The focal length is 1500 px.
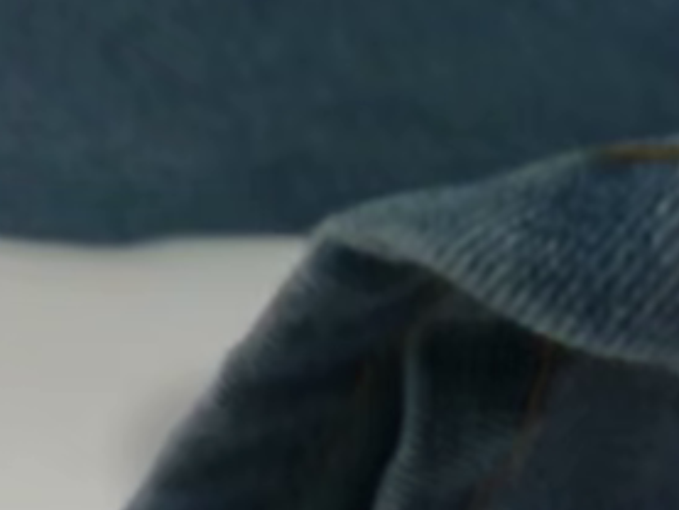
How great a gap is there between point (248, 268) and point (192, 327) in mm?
16

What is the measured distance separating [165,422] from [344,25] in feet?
0.28

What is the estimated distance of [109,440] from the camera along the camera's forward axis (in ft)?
0.95

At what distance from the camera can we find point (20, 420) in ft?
0.95

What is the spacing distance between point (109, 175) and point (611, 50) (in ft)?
0.34

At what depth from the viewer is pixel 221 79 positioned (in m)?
0.30

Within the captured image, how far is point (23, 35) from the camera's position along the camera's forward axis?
0.976 feet

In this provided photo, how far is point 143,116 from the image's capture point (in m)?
0.30

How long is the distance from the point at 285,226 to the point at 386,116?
0.098 feet

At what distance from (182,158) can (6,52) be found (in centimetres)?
4.1

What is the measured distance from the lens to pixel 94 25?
29.8 centimetres

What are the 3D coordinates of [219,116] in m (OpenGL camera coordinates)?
(-0.024, 0.027, -0.296)

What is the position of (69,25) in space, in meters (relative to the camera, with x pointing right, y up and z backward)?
(-0.054, 0.046, -0.298)

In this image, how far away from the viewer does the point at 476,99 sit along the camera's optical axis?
29.9cm

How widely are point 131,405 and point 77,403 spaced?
0.033 ft

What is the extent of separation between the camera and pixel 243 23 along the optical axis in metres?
0.30

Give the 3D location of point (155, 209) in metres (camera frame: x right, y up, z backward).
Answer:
(-0.036, 0.009, -0.296)

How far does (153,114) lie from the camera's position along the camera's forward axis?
0.30 meters
